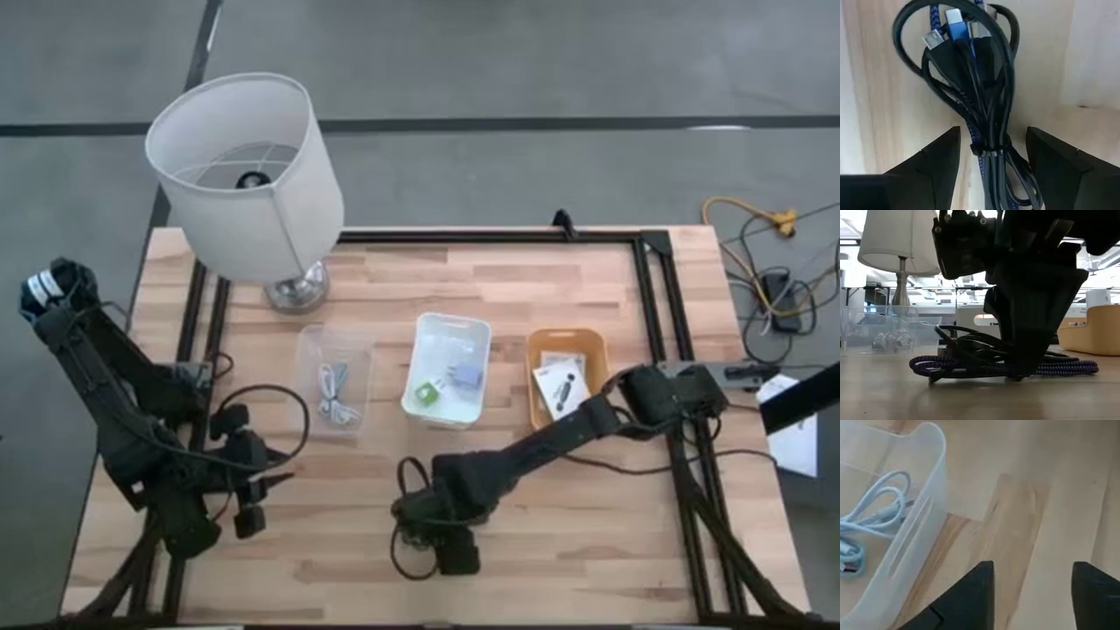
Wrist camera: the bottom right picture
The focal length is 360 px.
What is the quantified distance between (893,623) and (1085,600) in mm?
191

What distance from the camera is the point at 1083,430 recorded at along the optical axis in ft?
1.06

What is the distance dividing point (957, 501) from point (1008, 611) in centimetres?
9.7

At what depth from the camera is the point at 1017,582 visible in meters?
0.27

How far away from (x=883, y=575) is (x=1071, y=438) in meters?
0.20

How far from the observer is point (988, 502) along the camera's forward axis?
294mm

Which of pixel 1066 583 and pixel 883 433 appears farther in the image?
pixel 883 433

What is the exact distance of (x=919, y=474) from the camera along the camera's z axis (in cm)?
30.8

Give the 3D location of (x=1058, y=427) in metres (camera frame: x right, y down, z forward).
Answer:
(0.072, -0.090, 0.325)

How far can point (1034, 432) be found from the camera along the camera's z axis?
323 millimetres

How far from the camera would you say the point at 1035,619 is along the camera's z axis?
10.06 inches

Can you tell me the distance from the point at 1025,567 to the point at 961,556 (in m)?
0.05

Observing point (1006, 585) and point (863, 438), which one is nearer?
point (1006, 585)

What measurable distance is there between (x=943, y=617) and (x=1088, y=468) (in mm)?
264

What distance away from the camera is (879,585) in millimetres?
243

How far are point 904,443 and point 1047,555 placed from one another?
0.520 ft

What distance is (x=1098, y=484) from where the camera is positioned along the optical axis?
29.9cm

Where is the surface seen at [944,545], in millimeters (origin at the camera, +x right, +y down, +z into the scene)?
(-26, 15, 280)

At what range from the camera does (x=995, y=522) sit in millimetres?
287

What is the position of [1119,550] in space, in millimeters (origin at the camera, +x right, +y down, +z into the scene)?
(109, 20, 275)
